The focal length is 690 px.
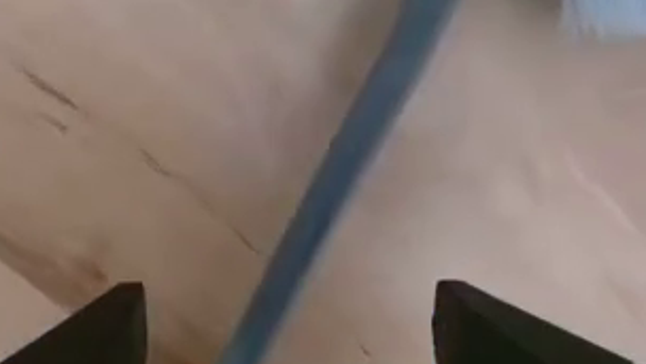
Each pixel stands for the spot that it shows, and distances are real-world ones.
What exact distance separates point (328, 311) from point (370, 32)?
5.8 cm

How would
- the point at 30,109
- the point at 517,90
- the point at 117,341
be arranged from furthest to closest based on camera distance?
the point at 517,90 > the point at 30,109 > the point at 117,341

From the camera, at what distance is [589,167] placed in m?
0.15

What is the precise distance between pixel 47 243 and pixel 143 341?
0.04 meters

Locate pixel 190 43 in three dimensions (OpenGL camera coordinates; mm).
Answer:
(-26, 26, -129)

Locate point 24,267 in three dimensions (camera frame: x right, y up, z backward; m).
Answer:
(-0.059, -0.017, -0.129)

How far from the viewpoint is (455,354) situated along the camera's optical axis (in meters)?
0.10

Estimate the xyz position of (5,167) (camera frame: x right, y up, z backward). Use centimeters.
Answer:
(-6.1, 0.3, -12.5)

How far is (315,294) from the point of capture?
0.14m

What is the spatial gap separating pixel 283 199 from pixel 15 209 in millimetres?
53

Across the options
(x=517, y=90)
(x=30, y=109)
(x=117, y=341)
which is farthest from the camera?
(x=517, y=90)

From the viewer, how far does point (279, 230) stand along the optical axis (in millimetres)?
141

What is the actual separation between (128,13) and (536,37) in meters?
0.08

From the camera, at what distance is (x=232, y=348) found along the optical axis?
141 millimetres

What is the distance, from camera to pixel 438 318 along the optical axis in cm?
10.8

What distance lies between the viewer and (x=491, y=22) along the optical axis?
143 millimetres

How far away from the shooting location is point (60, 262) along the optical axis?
0.13 m

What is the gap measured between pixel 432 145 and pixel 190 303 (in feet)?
0.19

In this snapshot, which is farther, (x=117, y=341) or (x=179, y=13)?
(x=179, y=13)

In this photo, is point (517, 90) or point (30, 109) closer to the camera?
point (30, 109)

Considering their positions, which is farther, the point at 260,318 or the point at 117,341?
the point at 260,318

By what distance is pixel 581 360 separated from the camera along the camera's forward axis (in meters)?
0.08

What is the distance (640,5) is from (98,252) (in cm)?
10.6
